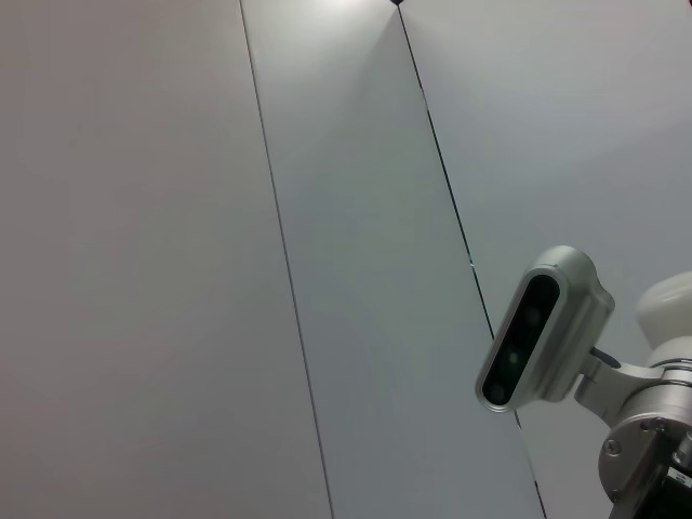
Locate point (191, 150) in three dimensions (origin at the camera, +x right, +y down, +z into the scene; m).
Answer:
(-0.141, -0.107, 0.633)

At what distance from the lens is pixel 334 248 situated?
2.359 ft

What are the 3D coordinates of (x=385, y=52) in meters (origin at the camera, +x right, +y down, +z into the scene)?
(0.062, -0.279, 0.879)

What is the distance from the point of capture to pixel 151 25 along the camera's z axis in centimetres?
66.0

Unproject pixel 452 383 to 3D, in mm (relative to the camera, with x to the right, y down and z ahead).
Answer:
(129, 138, 749)

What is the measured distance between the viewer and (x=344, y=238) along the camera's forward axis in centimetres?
73.2

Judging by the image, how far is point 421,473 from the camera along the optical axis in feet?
2.248

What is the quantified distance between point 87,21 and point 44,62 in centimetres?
7.1

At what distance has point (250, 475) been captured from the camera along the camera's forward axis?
546 mm

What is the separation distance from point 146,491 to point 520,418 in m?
0.470

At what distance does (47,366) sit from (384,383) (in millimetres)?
345

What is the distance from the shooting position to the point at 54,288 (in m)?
0.495

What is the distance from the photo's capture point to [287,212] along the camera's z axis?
2.285 ft

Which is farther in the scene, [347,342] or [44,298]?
[347,342]

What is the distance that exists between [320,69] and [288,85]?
6.1 cm

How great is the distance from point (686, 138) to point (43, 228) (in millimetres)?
622

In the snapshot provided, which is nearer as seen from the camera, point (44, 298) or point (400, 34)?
point (44, 298)

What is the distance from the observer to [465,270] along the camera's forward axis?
824 millimetres

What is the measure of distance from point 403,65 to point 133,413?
1.962ft

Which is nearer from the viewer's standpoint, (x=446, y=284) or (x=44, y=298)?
(x=44, y=298)

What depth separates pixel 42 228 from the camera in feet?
1.660
